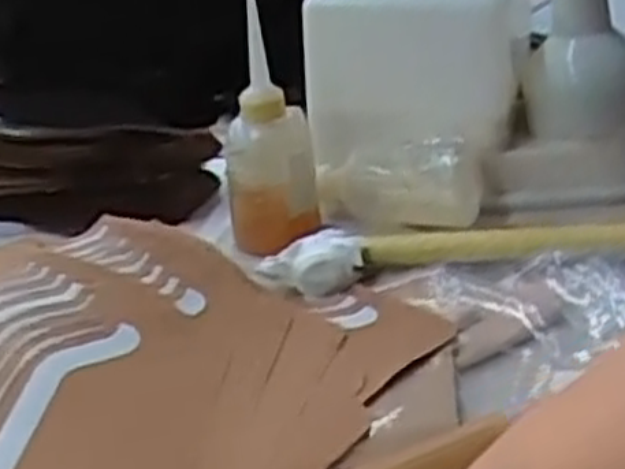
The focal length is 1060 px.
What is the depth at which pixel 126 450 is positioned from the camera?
532mm

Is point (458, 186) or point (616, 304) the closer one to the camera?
point (616, 304)

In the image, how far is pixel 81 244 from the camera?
70.3 centimetres

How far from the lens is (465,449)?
55.8 cm

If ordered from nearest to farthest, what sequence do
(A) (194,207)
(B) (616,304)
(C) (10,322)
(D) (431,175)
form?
(C) (10,322) → (B) (616,304) → (D) (431,175) → (A) (194,207)

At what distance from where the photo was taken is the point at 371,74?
0.87m

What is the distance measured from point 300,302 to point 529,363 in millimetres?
153

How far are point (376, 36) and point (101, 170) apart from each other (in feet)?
0.79

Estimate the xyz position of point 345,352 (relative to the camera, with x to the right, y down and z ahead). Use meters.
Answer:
(0.019, 0.070, 0.631)

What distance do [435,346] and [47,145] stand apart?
34.7 centimetres

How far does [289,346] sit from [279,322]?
0.090 feet

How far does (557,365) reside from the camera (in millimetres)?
621

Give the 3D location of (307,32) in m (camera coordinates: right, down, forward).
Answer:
(-0.004, -0.149, 0.796)

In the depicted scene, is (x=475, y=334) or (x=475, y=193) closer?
(x=475, y=334)

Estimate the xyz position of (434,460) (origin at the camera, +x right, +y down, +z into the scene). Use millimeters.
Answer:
(63, 117, 551)

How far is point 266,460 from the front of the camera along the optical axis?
544mm

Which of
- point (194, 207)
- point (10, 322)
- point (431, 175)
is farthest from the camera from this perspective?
point (194, 207)

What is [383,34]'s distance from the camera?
34.02 inches

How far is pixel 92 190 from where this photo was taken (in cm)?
82.0

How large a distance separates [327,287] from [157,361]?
0.14 meters

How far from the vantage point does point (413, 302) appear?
685 millimetres

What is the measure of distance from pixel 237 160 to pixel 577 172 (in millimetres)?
269

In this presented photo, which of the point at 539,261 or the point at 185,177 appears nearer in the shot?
the point at 539,261
